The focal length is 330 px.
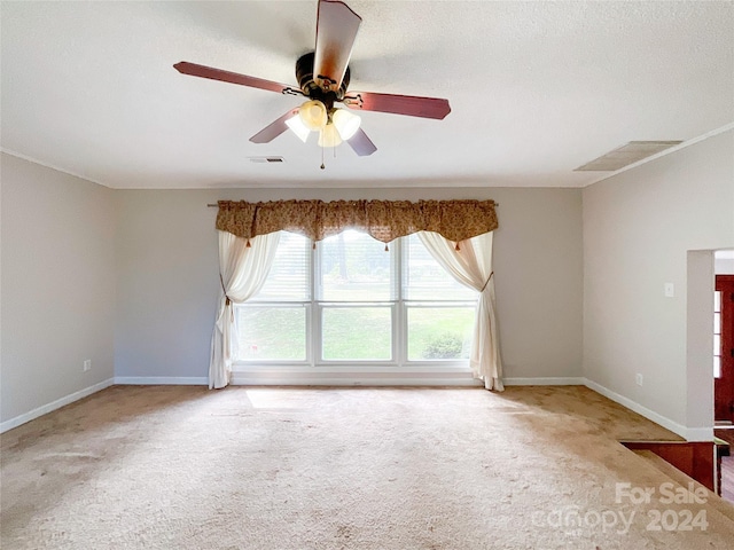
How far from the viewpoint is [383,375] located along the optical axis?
160 inches

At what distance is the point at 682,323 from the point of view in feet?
9.14

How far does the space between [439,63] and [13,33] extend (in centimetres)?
196

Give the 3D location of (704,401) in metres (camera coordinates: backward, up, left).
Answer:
(-2.75, -1.07, -2.85)

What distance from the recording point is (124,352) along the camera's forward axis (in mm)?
4105

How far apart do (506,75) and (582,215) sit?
3005mm

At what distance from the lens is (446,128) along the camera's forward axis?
7.93ft

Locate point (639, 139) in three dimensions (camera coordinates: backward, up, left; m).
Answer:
(-2.59, 1.08, -2.16)

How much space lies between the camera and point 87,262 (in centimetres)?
371

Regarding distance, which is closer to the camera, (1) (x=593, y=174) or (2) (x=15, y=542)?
(2) (x=15, y=542)

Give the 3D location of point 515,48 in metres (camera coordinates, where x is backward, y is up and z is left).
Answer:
(-1.55, 1.07, -0.70)

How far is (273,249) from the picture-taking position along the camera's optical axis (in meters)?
4.04

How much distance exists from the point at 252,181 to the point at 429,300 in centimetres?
259

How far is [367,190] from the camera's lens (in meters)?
4.05

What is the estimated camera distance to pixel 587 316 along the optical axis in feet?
13.0

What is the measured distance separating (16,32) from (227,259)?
2730mm

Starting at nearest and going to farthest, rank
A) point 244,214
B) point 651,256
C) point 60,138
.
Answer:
point 60,138
point 651,256
point 244,214

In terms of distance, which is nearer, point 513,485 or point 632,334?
point 513,485

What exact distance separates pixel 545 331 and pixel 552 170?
1.92m

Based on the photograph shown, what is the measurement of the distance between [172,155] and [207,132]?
744 mm

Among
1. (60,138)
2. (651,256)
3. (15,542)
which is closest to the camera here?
(15,542)

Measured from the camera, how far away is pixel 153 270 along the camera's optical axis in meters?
4.10
